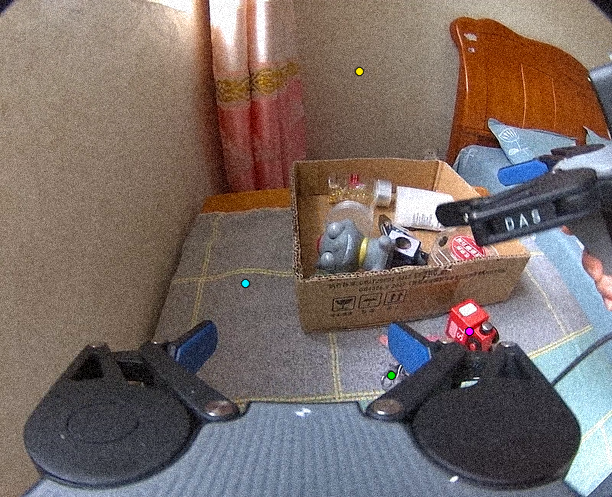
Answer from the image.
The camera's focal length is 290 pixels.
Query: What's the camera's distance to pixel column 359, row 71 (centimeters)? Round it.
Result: 100
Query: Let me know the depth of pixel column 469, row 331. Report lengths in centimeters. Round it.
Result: 21
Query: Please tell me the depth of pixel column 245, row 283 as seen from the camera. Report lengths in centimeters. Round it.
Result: 32
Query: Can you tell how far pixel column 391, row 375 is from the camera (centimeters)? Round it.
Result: 23
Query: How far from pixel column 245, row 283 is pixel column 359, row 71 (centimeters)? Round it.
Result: 110
